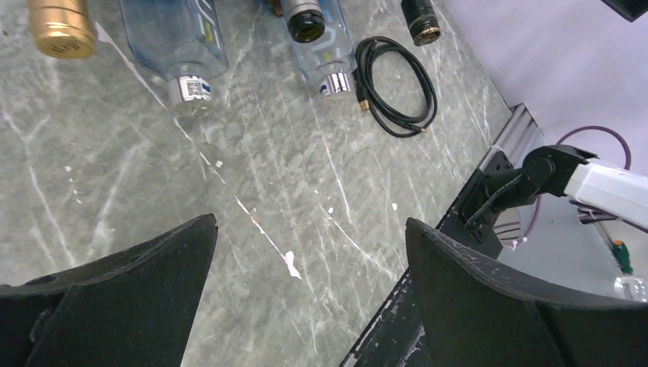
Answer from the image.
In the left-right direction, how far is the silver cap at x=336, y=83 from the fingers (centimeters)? 1.8 to the right
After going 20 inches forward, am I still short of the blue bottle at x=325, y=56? No.
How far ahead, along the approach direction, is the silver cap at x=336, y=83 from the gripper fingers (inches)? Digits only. 8.7
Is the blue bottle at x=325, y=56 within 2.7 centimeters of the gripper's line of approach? No.
